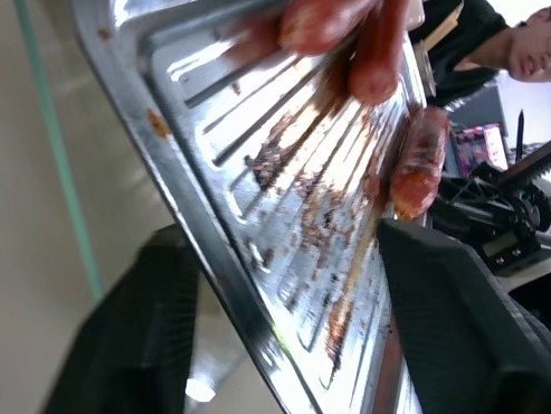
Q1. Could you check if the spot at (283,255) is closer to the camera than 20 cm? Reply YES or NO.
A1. YES

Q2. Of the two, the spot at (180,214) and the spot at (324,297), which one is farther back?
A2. spot at (324,297)

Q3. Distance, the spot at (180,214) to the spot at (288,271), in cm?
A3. 4.7

